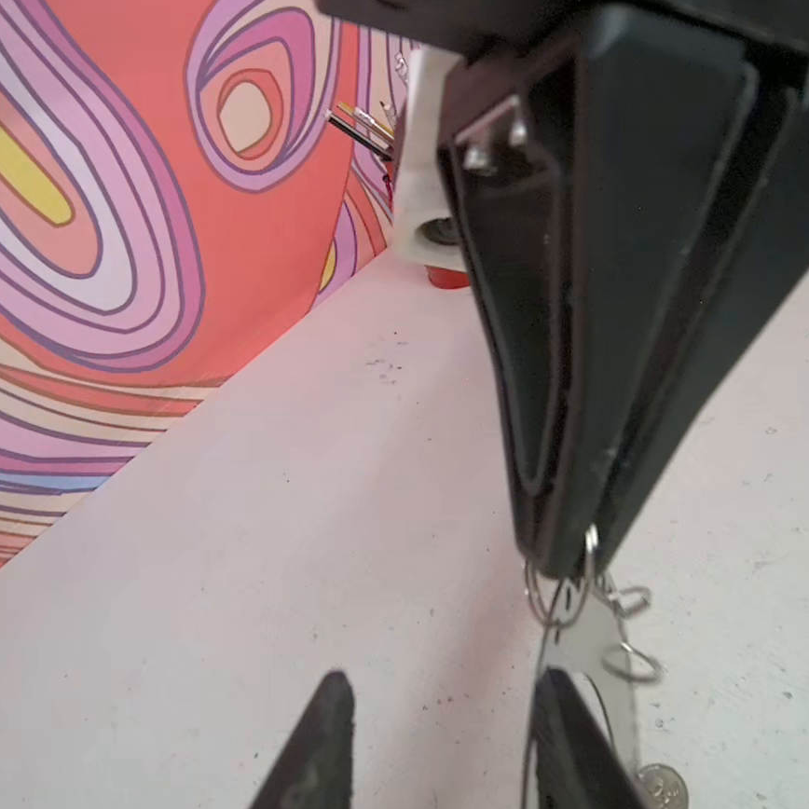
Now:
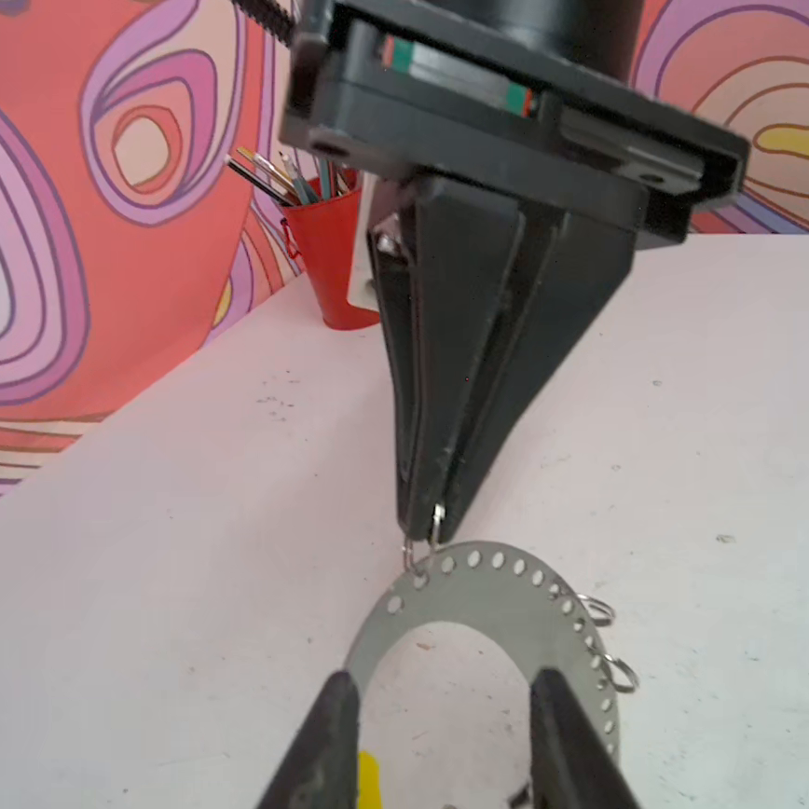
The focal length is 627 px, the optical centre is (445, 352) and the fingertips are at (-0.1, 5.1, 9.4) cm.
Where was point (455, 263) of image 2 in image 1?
[638, 156]
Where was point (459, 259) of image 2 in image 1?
[645, 149]
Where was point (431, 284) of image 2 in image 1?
[598, 194]
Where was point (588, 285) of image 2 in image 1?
out of view
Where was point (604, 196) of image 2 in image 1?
out of view
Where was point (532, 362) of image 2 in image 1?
[738, 309]
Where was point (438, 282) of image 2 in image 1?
[609, 190]
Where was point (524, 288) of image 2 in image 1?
[740, 194]
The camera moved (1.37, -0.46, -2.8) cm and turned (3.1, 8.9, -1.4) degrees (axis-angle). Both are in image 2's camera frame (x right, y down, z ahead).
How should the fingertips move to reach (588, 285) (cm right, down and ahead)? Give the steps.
Same point in image 1: out of view, so can't triangulate
Estimated depth ≈ 13.2 cm
Right of the camera = (x − centre x) × depth ÷ focal length = (588 − 445) × 13.2 ÷ 627 = 3.0 cm
Down from the camera = (y − centre y) × depth ÷ focal length = (285 − 352) × 13.2 ÷ 627 = -1.4 cm
Offset = (right, down, depth) − fingertips = (3.0, -1.4, 13.2) − (-0.1, 5.1, 9.4) = (3.1, -6.5, 3.8) cm
Between the fingers? no
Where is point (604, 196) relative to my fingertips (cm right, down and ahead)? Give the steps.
Same point in image 1: out of view, so can't triangulate
Estimated depth ≈ 12.8 cm
Right of the camera ≈ 3.3 cm
Down from the camera ≈ -3.0 cm
Offset = (right, down, depth) − fingertips = (3.3, -3.0, 12.8) − (-0.1, 5.1, 9.4) = (3.4, -8.1, 3.4) cm
Between the fingers? no
